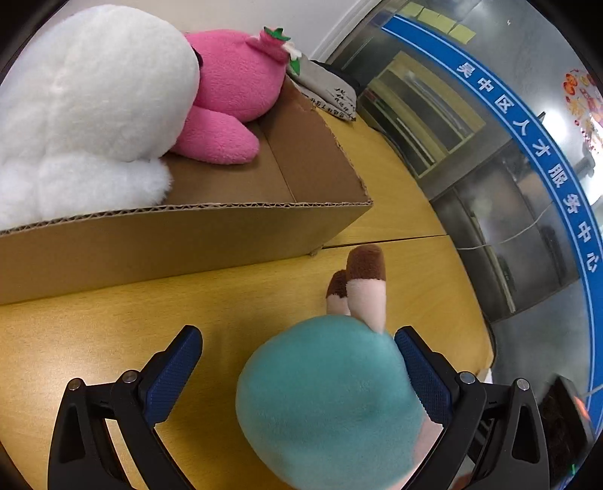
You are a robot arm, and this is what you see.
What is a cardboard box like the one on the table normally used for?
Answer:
It is normally used for storing, carrying or shipping things.
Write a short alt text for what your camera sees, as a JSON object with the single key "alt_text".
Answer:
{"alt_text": "A robot gripper reaching for a plush toy on a wooden table, beside an open container holding more soft toys."}
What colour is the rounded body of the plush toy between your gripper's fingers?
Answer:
It is teal.
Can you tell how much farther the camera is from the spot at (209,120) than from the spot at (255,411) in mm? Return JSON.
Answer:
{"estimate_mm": 84}
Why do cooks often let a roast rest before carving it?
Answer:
Resting helps the meat hold on to its juices, so less runs out when it is carved.
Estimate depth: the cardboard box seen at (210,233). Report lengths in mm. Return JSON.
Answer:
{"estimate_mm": 110}
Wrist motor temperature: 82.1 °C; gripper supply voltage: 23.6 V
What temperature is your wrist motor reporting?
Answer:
Your question's reading puts my wrist motor at 82.1 °C.
